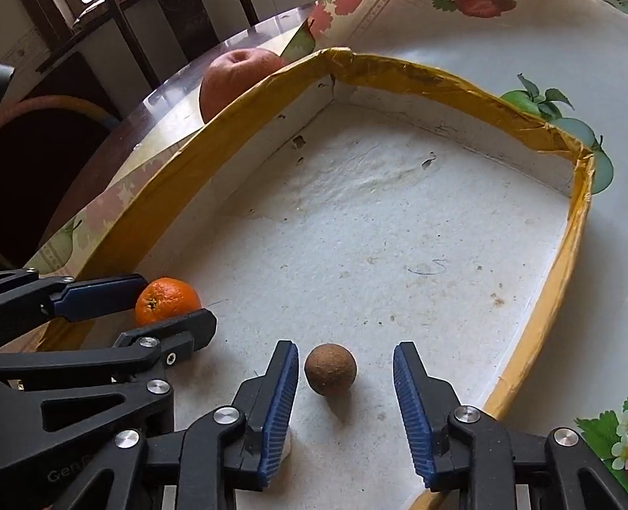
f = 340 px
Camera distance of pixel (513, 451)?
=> About 6.0cm.
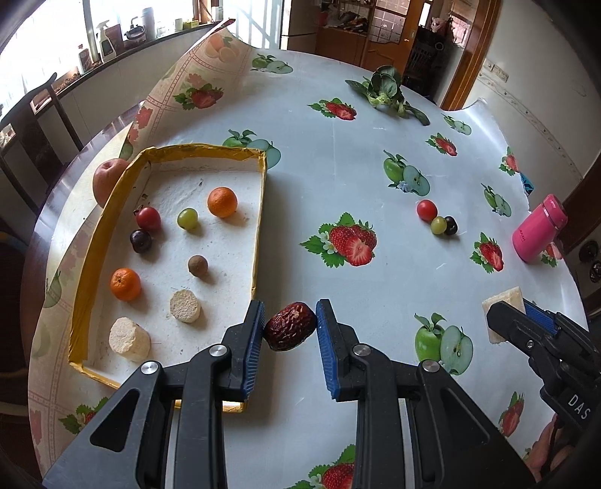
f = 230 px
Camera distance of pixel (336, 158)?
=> About 32.8cm.
